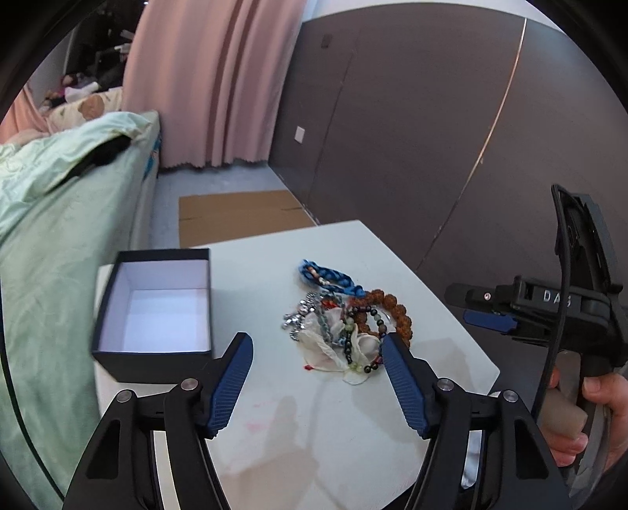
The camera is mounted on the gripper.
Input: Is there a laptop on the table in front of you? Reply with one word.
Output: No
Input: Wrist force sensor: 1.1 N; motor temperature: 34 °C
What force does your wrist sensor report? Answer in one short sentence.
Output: The wrist force sensor reports 1.1 N.
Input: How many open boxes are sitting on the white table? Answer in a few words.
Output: Just one box.
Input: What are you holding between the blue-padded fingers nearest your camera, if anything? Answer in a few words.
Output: Nothing at all.
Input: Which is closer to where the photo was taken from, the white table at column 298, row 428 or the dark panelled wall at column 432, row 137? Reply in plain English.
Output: When the white table at column 298, row 428 and the dark panelled wall at column 432, row 137 are compared by distance to the camera, the closer is the white table.
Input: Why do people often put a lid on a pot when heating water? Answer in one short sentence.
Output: A lid traps heat so the water boils sooner.
